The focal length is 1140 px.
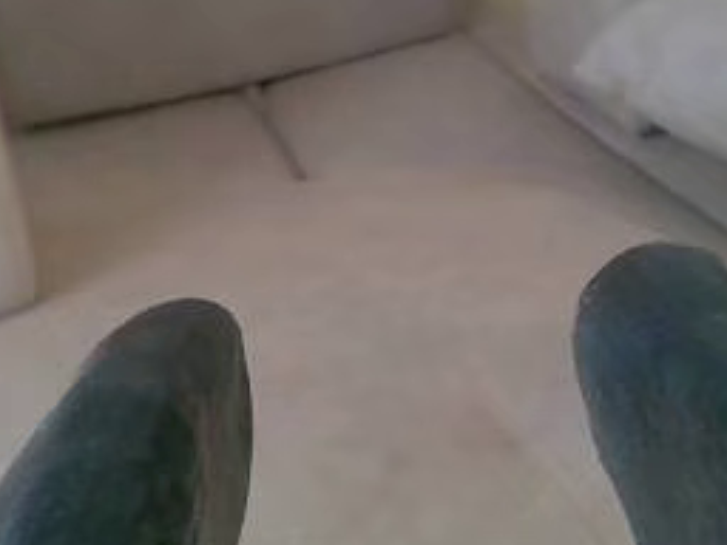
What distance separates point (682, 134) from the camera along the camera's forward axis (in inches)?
38.42

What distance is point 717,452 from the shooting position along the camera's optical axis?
7.4cm

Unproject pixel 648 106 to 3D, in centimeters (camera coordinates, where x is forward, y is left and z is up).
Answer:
(99.2, -24.6, 14.4)

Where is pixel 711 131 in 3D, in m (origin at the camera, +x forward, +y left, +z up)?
(0.950, -0.286, 0.117)

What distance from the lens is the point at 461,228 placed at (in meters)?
0.98

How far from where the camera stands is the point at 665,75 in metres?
0.97

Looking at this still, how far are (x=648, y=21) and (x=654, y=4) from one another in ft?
0.06

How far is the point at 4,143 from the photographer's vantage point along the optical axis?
0.94 metres

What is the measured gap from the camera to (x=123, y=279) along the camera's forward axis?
98.4 cm

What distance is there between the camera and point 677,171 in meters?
1.05

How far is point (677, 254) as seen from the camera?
0.330 ft

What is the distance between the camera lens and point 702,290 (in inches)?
3.61

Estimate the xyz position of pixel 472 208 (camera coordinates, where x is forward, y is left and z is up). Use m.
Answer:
(1.009, -0.095, 0.057)

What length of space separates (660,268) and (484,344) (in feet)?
2.47
